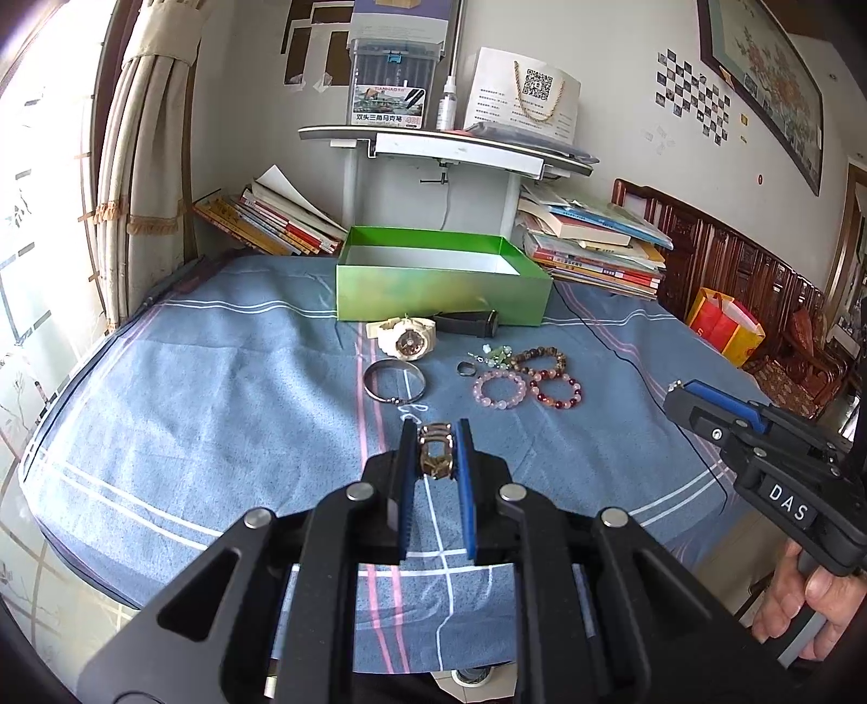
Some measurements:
Test: the cream watch near 405,338 width greater than 3 cm? (Y/N) -> Y.
How long is the cream watch near 405,338 physically? -> 6.0 cm.
Which is more close to camera, the cream watch near 405,338 or the black watch near 480,324? -> The cream watch.
